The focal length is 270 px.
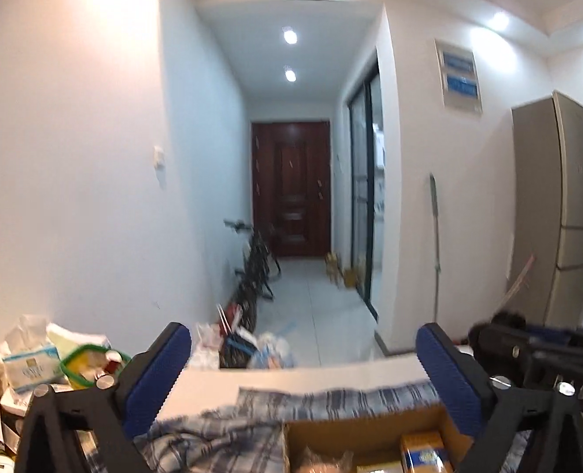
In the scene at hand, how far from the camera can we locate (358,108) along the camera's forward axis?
261.5 cm

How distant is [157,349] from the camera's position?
0.086 m

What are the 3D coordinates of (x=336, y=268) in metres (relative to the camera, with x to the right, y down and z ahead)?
(0.571, 0.399, 3.371)

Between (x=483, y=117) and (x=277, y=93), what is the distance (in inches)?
110.12

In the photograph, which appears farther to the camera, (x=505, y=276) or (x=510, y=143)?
(x=505, y=276)

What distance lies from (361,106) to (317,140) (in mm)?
1487

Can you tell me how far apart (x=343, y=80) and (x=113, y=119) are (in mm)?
2830

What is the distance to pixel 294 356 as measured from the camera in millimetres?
1725

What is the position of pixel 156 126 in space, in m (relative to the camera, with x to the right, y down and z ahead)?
(-0.653, -0.533, 1.110)

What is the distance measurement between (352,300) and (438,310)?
120.3cm

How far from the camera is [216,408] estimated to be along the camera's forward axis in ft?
1.238

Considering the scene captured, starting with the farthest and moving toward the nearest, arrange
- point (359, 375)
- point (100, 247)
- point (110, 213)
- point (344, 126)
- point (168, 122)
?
point (344, 126) > point (168, 122) > point (110, 213) > point (100, 247) > point (359, 375)

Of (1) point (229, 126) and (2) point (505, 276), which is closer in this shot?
(2) point (505, 276)

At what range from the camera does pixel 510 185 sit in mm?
1389

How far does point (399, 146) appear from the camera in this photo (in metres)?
1.393

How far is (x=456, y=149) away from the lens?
4.489 ft

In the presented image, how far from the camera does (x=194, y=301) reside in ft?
5.358
